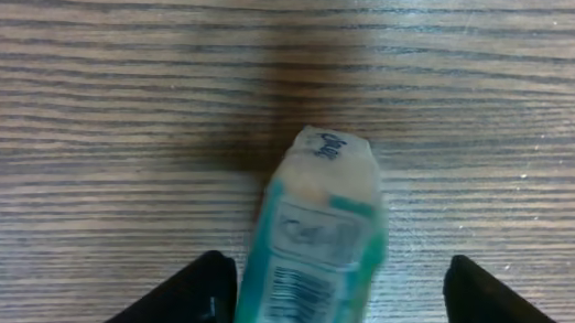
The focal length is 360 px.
Q1. Are my fingertips within 0.02 metres of the soft teal plastic packet at (319, 241)? True or false?
A1. false

